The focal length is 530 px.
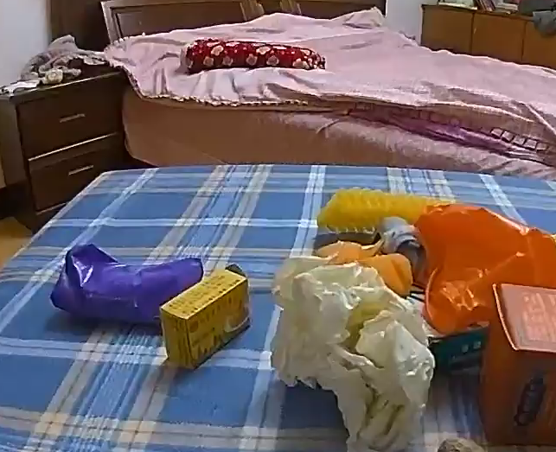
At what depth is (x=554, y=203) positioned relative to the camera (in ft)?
1.330

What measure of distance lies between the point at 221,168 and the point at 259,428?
1.065 ft

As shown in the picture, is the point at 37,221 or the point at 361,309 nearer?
the point at 361,309

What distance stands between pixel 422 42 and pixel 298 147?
2.754m

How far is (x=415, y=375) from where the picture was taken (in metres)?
0.155

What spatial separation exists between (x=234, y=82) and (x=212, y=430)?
1441 millimetres

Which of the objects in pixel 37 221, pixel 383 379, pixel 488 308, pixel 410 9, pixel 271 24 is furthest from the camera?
pixel 410 9

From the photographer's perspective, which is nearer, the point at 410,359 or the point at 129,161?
the point at 410,359

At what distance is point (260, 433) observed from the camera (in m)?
0.182

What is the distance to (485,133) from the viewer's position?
1.000m

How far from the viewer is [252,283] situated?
28.4cm

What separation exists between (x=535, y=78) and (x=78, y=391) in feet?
6.618

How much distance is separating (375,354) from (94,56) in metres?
1.925

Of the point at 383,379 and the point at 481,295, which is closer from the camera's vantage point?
the point at 383,379

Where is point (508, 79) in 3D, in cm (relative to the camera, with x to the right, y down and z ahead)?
(75.2, -52.6, 164.5)

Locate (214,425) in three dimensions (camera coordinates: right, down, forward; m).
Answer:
(-0.025, 0.073, 0.186)

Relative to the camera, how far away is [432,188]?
1.402 feet

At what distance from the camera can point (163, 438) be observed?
0.181m

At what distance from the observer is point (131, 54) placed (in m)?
1.878

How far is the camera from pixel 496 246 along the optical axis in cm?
20.3

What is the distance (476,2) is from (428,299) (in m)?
3.820

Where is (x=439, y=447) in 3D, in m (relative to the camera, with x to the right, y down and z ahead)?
(0.053, 0.073, 0.160)

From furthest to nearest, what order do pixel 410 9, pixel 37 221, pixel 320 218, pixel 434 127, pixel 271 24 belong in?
1. pixel 410 9
2. pixel 271 24
3. pixel 37 221
4. pixel 434 127
5. pixel 320 218
